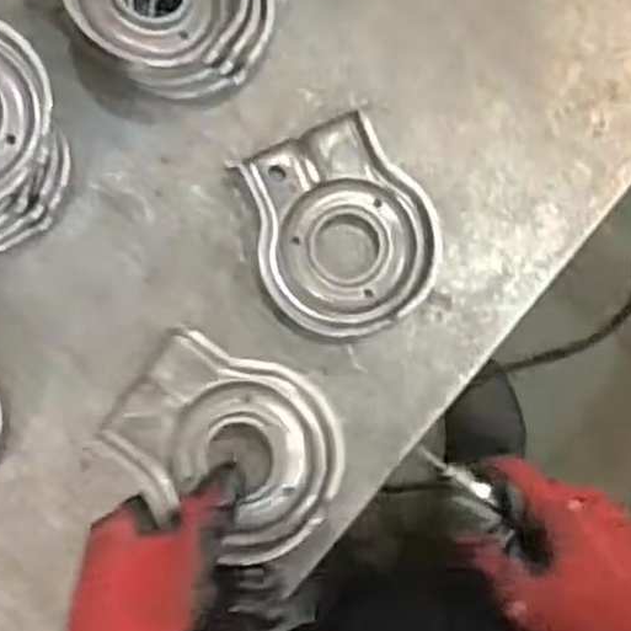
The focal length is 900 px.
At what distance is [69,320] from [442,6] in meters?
0.295

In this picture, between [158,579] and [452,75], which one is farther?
[452,75]

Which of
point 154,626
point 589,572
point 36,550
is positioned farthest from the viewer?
point 36,550

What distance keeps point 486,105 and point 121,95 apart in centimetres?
22.4

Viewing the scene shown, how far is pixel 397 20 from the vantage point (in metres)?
0.554

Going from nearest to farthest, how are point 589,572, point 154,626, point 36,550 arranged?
point 154,626, point 589,572, point 36,550

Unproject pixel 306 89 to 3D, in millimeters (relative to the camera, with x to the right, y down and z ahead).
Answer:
(-5, -138, 552)

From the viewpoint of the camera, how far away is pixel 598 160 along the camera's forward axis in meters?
0.541

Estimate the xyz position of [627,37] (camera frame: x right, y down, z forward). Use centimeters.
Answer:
(18.8, -16.8, 55.0)

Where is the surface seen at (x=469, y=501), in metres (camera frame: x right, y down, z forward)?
(0.079, 0.095, 0.461)

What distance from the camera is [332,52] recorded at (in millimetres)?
555

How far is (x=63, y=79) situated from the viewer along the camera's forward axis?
553 millimetres

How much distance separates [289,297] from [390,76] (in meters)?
0.149

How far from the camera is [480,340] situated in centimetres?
53.7

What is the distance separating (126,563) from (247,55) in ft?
0.964

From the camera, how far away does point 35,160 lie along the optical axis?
0.482 metres

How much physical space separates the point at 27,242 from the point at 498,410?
864 millimetres

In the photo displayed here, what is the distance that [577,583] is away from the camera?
440 millimetres

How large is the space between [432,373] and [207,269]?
0.149m

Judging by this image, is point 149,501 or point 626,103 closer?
point 149,501

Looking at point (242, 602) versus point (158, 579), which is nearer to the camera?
point (158, 579)

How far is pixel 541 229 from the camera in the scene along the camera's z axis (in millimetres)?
542

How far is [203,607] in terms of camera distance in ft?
1.352
